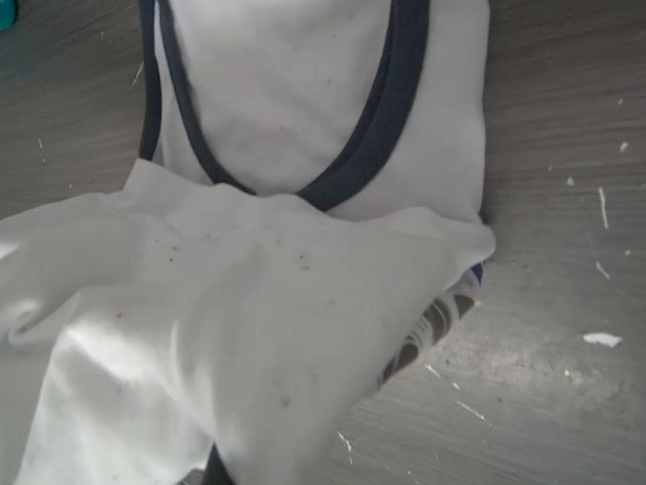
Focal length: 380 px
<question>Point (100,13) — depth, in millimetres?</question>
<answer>304 mm</answer>
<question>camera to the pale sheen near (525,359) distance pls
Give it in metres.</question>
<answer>0.222 m</answer>
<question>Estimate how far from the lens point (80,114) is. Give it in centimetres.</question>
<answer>35.1 cm</answer>
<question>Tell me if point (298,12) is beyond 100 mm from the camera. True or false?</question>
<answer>True</answer>
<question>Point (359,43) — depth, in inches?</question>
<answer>8.1 in</answer>
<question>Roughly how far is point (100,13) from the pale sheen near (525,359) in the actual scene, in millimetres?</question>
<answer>400 mm</answer>
